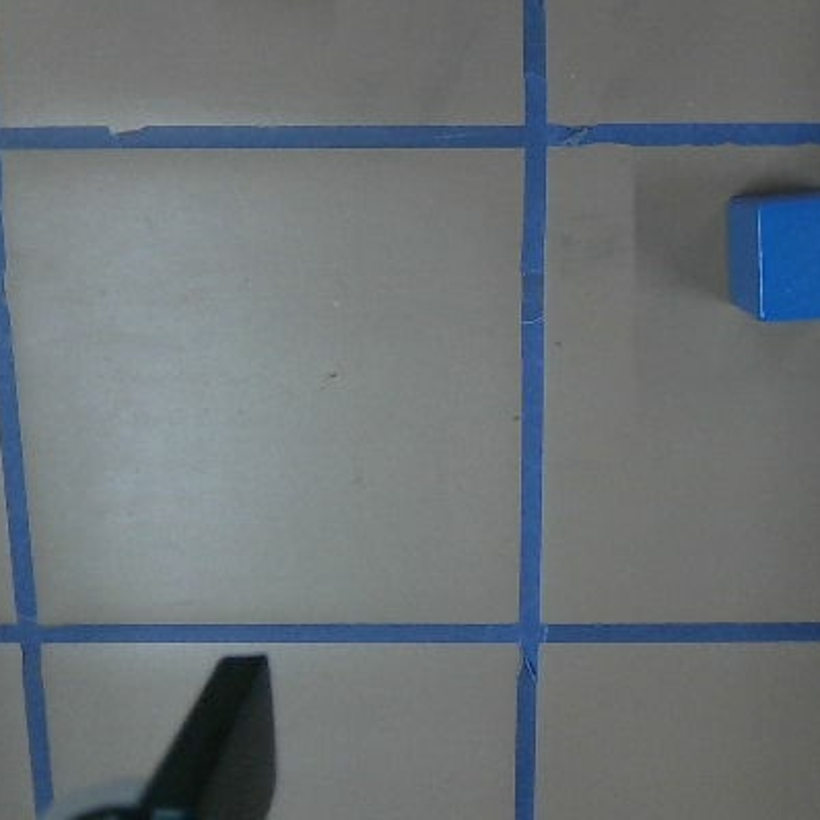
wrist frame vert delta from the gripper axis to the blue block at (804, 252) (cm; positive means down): -6.7
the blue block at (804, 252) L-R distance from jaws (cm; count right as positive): +11.6
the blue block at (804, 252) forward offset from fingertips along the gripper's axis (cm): 23.4
